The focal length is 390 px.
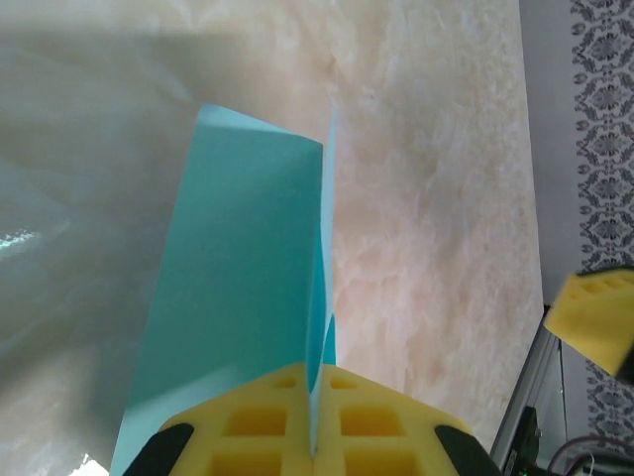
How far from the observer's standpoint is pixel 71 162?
0.101 meters

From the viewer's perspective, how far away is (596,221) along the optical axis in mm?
545

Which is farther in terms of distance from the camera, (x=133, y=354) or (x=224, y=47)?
(x=224, y=47)

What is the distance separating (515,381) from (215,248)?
438 mm

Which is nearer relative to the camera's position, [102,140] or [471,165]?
[102,140]

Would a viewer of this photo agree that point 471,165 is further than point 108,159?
Yes

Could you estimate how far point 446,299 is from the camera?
0.286 metres

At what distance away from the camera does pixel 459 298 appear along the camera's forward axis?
0.305 meters

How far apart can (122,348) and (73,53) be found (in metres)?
0.081

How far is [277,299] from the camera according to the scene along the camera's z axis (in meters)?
0.134

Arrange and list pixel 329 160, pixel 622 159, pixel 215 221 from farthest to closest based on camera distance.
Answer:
pixel 622 159
pixel 329 160
pixel 215 221

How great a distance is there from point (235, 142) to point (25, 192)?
6.5 centimetres

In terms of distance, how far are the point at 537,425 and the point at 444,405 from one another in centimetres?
29.2

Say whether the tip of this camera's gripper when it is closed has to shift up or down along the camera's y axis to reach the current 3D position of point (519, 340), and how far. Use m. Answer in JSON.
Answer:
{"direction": "down", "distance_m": 0.081}

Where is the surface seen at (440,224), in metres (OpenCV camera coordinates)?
(0.092, -0.012, 0.276)

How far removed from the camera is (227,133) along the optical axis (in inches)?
5.33

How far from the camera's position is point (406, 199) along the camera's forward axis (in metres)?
0.238

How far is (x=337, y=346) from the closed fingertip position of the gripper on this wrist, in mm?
95

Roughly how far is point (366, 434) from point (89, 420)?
0.258ft

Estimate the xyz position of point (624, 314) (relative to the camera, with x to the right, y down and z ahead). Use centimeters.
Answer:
(14.8, 3.5, 18.2)

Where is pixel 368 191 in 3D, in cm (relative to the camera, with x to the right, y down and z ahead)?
(3.0, -2.6, 20.6)

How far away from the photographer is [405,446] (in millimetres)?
58

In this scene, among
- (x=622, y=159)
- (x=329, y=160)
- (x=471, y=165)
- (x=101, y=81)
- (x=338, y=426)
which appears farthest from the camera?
(x=622, y=159)

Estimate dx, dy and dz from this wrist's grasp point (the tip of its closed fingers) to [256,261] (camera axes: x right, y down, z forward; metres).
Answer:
(-0.019, -0.028, 0.039)

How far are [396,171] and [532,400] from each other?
42.9 centimetres

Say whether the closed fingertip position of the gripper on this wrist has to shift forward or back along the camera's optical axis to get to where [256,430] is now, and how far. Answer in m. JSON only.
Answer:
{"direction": "back", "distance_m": 0.022}

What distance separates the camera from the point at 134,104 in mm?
113
